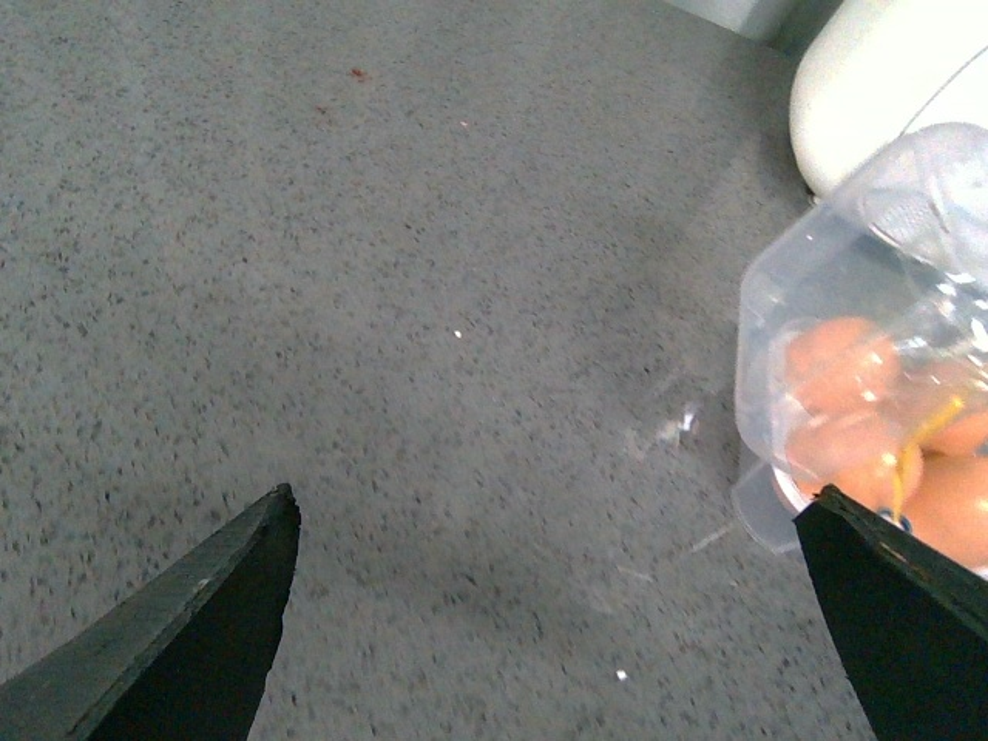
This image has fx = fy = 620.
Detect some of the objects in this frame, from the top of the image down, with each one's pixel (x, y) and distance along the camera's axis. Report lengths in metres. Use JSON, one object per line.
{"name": "white rounded object", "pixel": [879, 71], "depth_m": 0.340}
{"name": "orange fruit", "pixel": [871, 483], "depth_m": 0.216}
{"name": "orange fruit", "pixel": [948, 511], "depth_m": 0.223}

